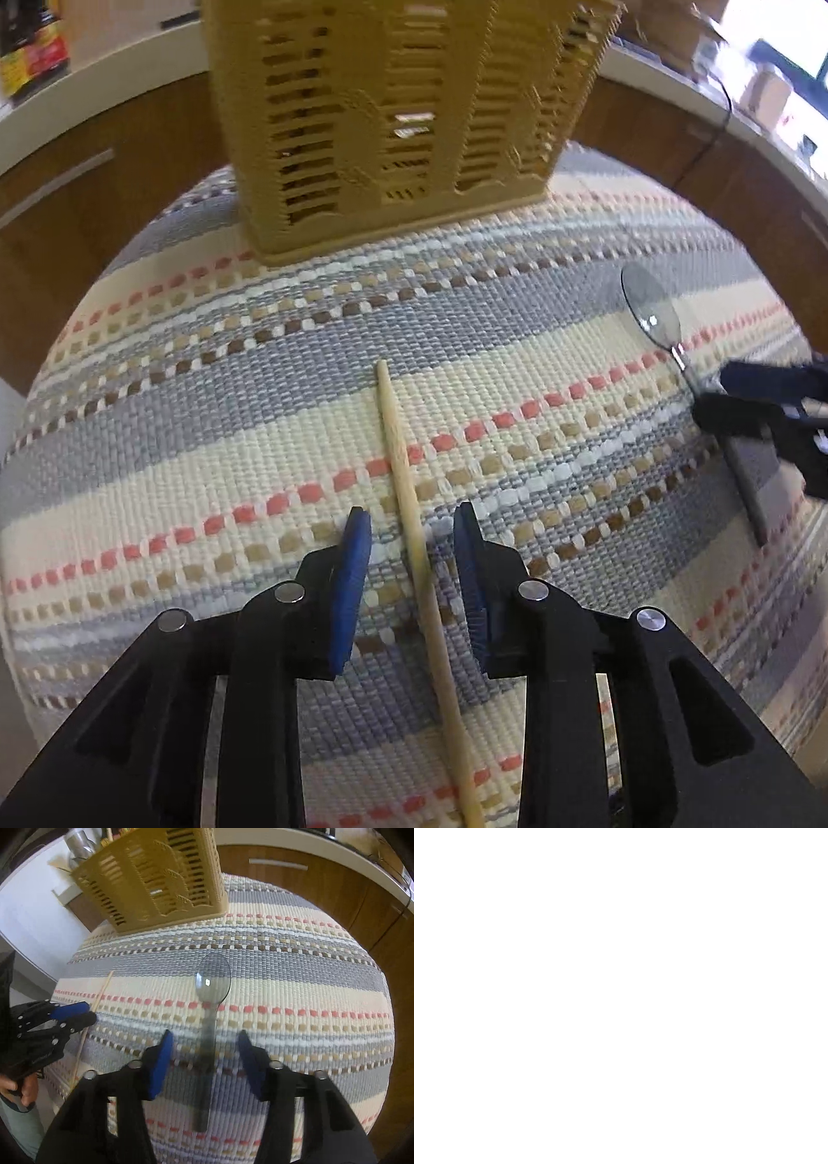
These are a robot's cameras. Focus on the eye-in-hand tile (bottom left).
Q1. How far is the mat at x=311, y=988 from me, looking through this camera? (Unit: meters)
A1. 0.13 meters or so.

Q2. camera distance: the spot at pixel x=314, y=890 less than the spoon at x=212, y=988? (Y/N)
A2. N.

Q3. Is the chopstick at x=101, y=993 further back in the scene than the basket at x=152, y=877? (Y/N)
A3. Y.

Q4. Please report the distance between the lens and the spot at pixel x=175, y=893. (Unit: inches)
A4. 6 inches, roughly.

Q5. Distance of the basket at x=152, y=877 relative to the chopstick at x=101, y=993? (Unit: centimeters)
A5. ~16 centimeters

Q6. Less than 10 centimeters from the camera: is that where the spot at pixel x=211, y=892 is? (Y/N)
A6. N.

